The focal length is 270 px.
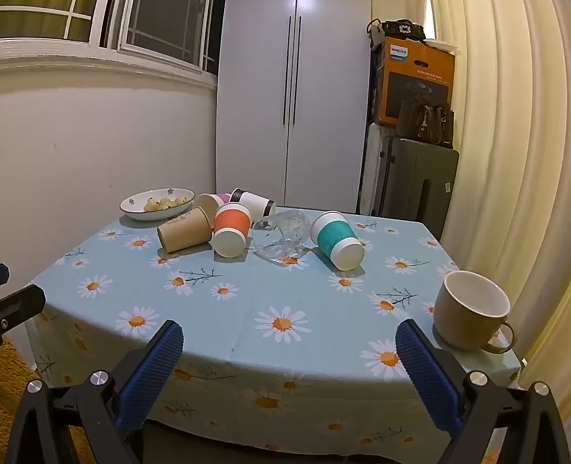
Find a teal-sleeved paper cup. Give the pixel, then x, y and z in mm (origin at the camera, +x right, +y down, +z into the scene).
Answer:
(337,240), at (83, 13, 417)

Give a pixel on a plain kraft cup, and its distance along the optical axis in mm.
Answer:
(184,232), 443 mm

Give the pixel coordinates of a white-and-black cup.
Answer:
(253, 202)

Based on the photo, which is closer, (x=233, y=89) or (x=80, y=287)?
(x=80, y=287)

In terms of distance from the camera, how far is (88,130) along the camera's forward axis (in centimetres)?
67.4

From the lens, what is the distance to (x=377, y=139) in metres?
1.46

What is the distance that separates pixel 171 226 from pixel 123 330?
0.21 meters

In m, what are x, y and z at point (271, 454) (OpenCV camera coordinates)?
(-0.034, 0.515, 0.456)

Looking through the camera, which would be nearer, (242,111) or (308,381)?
(308,381)

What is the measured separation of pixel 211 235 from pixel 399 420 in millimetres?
428

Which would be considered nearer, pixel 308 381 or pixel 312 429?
pixel 308 381

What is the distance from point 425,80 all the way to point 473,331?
1.46m

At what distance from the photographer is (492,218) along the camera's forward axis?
2.932ft

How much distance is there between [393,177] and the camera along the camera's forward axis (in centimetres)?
124.3

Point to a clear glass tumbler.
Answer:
(282, 235)

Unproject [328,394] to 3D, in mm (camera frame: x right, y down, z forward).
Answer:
(46, 171, 240)

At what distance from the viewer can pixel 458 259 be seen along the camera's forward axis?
1.15 m

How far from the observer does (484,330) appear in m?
0.22

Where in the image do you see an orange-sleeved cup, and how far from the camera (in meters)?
(230, 230), 0.427 meters

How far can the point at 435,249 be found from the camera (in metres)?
0.52

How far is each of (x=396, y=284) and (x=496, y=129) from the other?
1.03 m

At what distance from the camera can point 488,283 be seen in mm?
277

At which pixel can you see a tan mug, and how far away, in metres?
(469, 316), 0.228 metres
